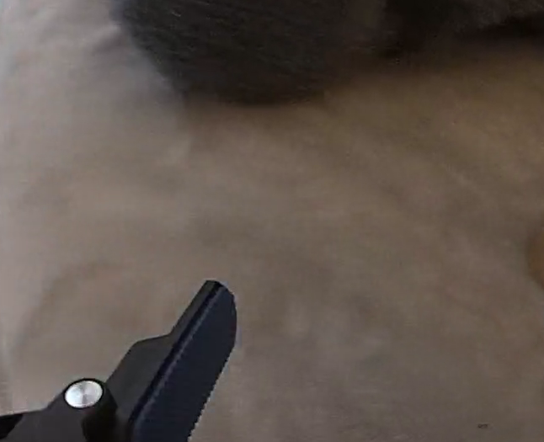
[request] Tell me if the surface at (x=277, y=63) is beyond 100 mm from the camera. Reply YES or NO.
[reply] YES.
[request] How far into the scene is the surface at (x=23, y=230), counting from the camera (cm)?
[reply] Around 20.5 cm.
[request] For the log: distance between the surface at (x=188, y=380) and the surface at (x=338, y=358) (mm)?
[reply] Around 76 mm.
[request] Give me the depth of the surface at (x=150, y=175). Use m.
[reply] Around 0.213 m.
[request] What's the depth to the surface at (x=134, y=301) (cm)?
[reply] Around 17.8 cm.
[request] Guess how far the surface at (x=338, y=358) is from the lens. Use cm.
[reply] Around 16.4 cm.
